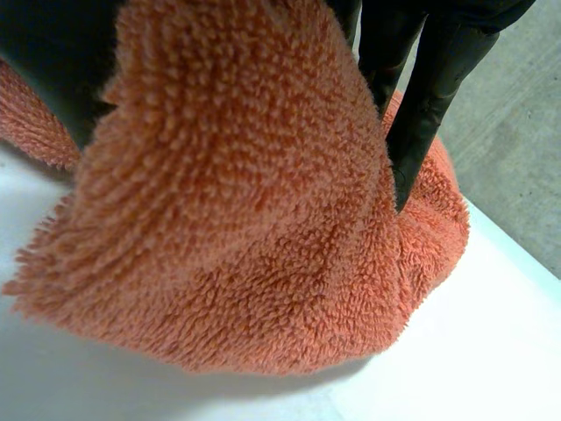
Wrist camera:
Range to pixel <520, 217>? approx. 0.524 m
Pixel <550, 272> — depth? approx. 0.501 m
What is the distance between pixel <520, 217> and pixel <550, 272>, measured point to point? approx. 0.088 m
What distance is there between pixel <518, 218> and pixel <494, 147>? approx. 0.116 m
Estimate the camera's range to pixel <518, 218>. approx. 0.524 m
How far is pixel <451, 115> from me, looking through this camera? approx. 0.580 m
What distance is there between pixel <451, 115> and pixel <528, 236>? approx. 0.226 m
